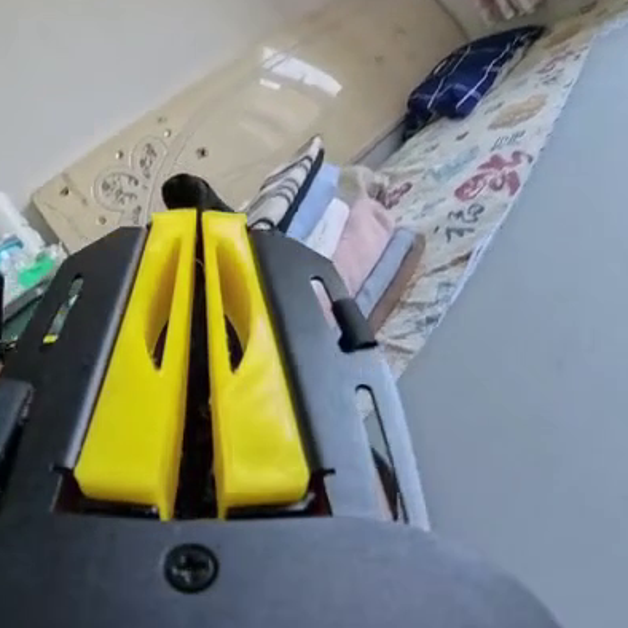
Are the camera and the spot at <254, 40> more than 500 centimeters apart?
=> No
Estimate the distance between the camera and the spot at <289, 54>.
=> 222.9 centimeters
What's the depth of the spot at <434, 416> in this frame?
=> 76.3 centimeters
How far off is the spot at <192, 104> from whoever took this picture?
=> 200.9 centimeters
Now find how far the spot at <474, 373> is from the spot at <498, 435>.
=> 14.9 centimeters
